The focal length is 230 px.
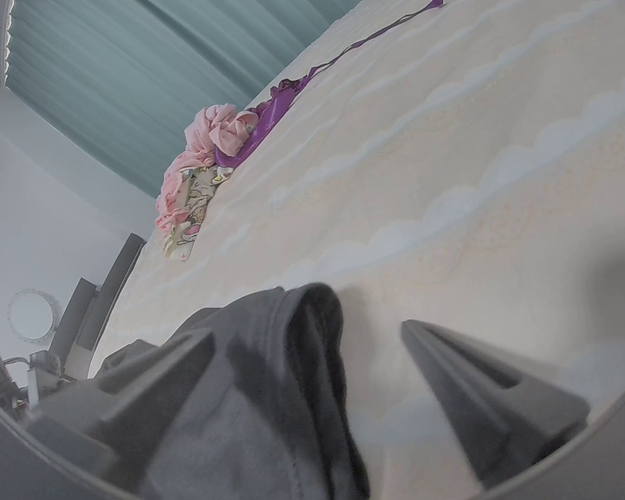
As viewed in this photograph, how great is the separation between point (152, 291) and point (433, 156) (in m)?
0.496

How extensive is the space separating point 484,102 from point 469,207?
0.217ft

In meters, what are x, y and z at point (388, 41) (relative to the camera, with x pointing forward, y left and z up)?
(0.215, -0.099, 0.253)

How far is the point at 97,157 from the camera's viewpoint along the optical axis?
1.724 metres

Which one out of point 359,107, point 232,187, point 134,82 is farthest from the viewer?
point 134,82

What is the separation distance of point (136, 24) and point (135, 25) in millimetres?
11

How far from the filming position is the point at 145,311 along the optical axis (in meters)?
0.374

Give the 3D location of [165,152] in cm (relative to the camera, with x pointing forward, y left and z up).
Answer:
(169.5, 127.1, 80.9)

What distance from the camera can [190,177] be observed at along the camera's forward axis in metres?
0.396

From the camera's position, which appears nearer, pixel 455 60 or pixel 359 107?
pixel 455 60

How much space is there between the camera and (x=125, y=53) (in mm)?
964

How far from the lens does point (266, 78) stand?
3.941 ft

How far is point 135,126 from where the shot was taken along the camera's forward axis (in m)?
1.473

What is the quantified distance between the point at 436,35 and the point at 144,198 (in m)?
2.756

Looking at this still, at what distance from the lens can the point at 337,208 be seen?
5.51 inches

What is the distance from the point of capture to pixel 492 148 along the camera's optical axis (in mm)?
82

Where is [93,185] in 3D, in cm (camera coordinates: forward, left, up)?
(171.1, 216.3, 55.3)

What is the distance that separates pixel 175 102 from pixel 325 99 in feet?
5.564

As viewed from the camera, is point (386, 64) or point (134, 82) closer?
point (386, 64)

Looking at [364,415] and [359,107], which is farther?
[359,107]

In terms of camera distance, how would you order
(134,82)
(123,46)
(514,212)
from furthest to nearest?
(134,82) > (123,46) > (514,212)

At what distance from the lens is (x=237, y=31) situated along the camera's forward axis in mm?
949

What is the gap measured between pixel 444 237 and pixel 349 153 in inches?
3.90
